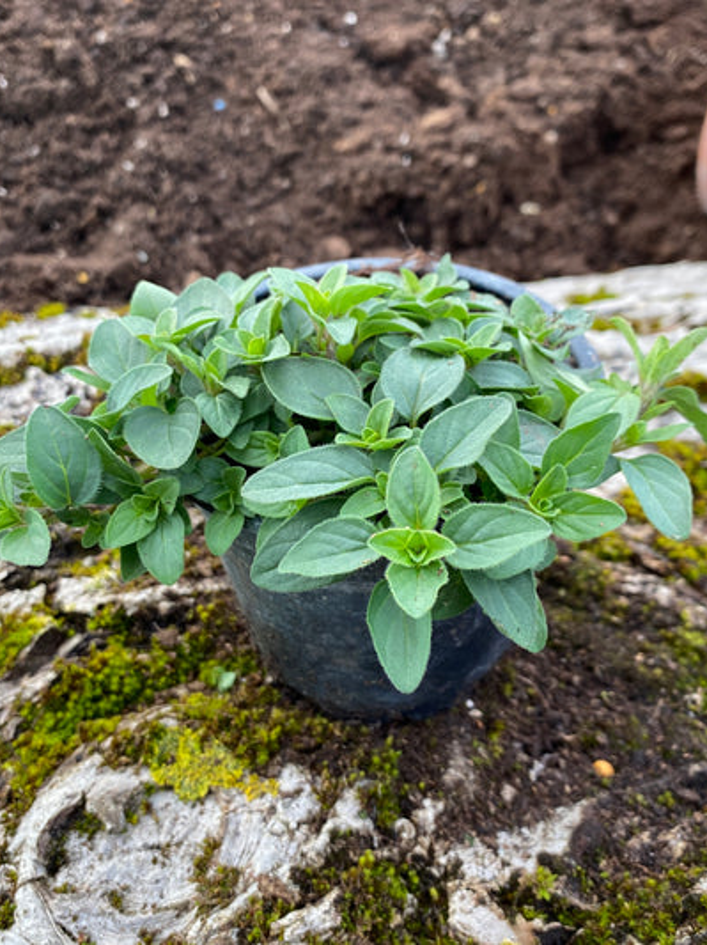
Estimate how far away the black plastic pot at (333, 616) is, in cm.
24.2
